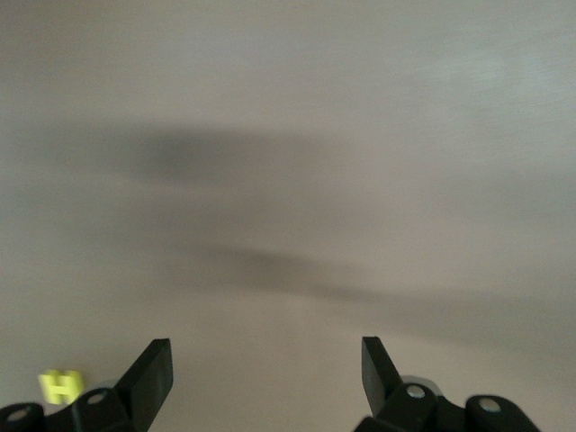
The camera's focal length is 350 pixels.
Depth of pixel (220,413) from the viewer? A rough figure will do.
~12 inches
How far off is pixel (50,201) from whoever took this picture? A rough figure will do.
~11 inches
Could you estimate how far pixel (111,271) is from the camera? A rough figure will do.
~11 inches
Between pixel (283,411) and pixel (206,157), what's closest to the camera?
pixel (206,157)
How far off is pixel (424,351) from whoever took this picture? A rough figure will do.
~10 inches
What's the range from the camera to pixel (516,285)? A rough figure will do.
~9 inches
